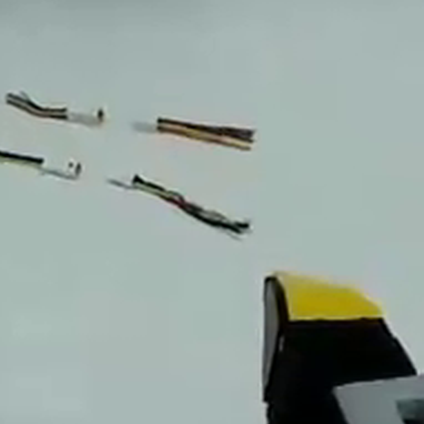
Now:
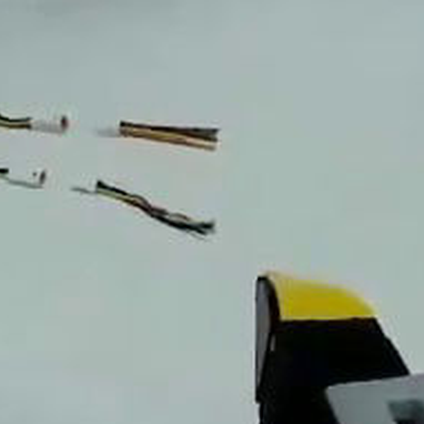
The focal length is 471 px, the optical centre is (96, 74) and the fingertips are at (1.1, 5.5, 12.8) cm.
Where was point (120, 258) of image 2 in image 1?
[153, 253]
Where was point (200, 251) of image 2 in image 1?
[232, 250]
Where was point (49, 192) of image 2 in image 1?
[84, 183]
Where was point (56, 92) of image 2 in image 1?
[89, 84]
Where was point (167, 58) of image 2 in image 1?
[203, 58]
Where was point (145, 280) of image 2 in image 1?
[177, 276]
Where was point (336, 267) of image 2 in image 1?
[353, 267]
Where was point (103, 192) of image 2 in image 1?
[139, 186]
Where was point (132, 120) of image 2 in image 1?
[169, 117]
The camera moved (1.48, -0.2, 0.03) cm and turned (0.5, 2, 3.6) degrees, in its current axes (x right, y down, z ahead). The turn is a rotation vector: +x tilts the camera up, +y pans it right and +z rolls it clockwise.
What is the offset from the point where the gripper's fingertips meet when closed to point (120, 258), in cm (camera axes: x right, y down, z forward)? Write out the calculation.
Same point in image 1: (153, 253)
Lens distortion: too large to triangulate
Depth by eye ≈ 23.5 cm
Right of the camera ≈ 1.3 cm
Down from the camera ≈ 9.8 cm
From the fingertips = (right, down, depth) − fingertips = (1.3, 9.8, 23.5) − (1.1, 5.5, 12.8) = (0.2, 4.3, 10.7) cm
Would the fingertips close on that exact spot? no
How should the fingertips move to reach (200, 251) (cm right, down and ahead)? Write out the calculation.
Same point in image 1: (232, 250)
Lens distortion: too large to triangulate
Depth by eye ≈ 22.6 cm
Right of the camera ≈ 5.4 cm
Down from the camera ≈ 9.2 cm
From the fingertips = (right, down, depth) − fingertips = (5.4, 9.2, 22.6) − (1.1, 5.5, 12.8) = (4.3, 3.7, 9.8) cm
Would the fingertips close on that exact spot? no
